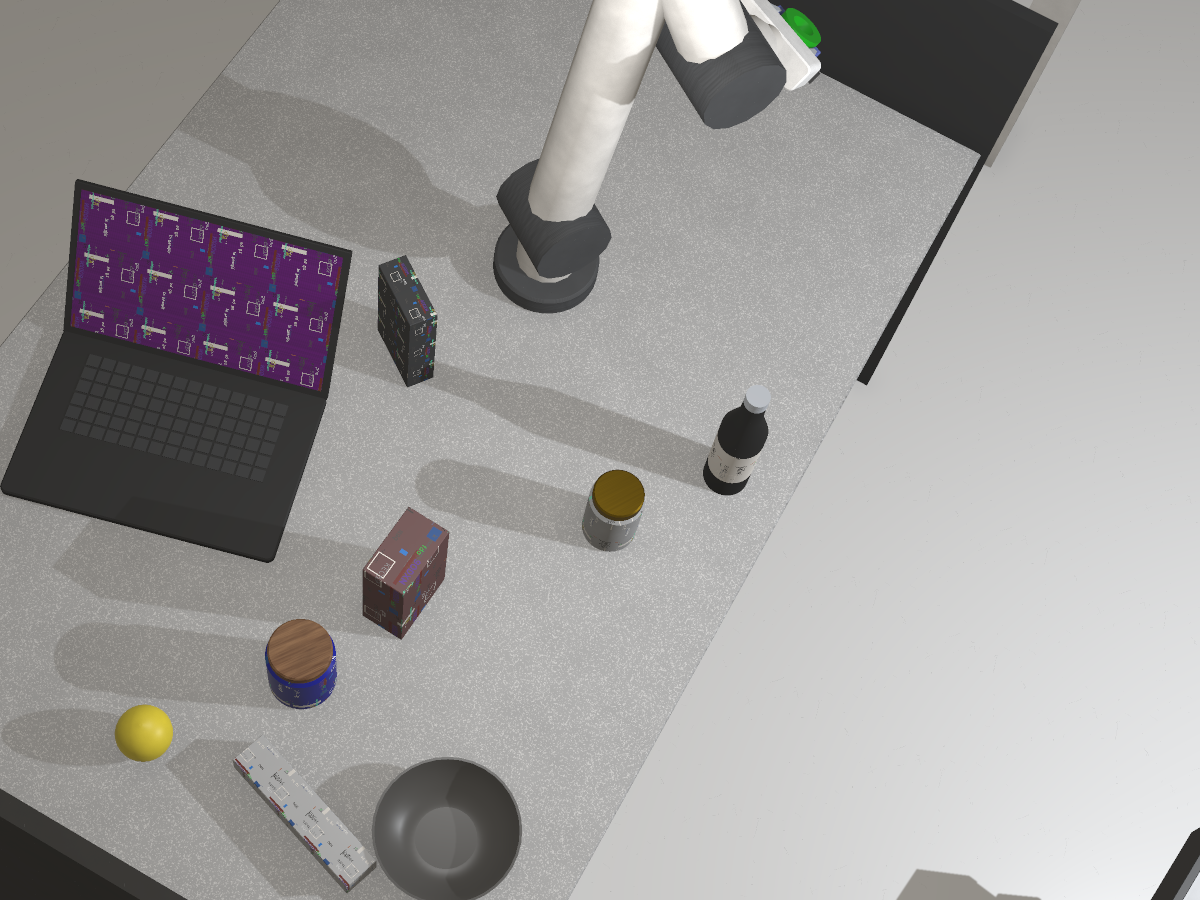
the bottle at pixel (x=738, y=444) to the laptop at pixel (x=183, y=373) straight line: 0.72 metres
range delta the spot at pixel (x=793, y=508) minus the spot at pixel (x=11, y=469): 0.92 metres
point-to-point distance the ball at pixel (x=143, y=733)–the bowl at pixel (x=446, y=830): 0.37 metres
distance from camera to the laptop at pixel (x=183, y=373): 2.45 metres
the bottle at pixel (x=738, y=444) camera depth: 2.35 metres
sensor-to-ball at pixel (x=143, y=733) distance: 2.20 metres
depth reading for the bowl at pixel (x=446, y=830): 2.25 metres
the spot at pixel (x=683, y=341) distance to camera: 2.57 metres
